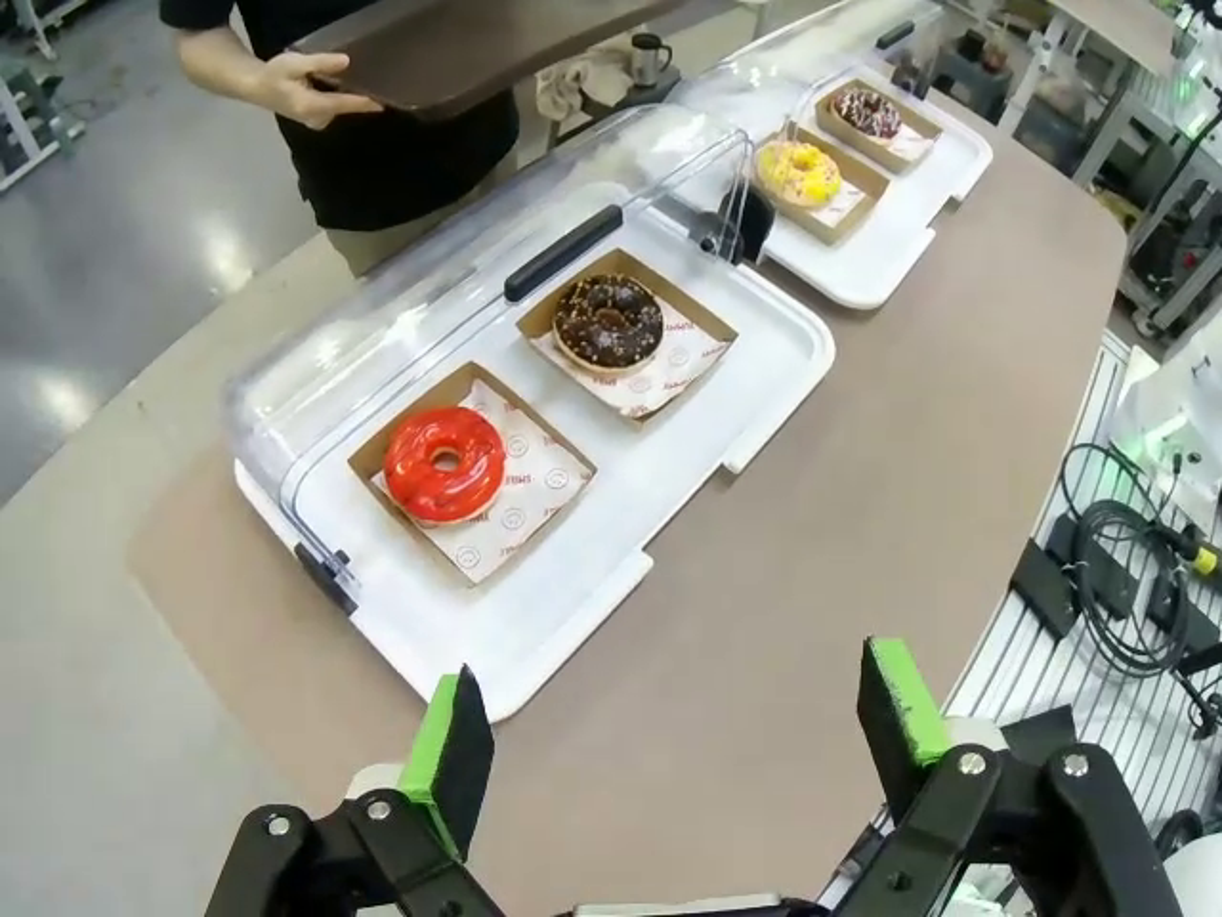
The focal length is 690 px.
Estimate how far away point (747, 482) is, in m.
0.552
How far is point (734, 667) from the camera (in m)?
0.486
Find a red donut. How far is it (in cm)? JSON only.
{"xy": [445, 463], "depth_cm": 51.0}
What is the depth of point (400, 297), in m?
0.384
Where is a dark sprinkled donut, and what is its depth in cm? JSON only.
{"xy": [871, 113], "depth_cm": 75.0}
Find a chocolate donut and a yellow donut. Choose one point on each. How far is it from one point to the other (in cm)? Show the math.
Chocolate donut: at (610, 321), depth ≈ 56.7 cm
Yellow donut: at (799, 172), depth ≈ 66.8 cm
Gap across the image ≈ 27.6 cm
Depth gap = 66.8 - 56.7 = 10.1 cm
Total distance = √(gap across the image² + depth gap²) = √(27.6² + 10.1²) = 29.4 cm
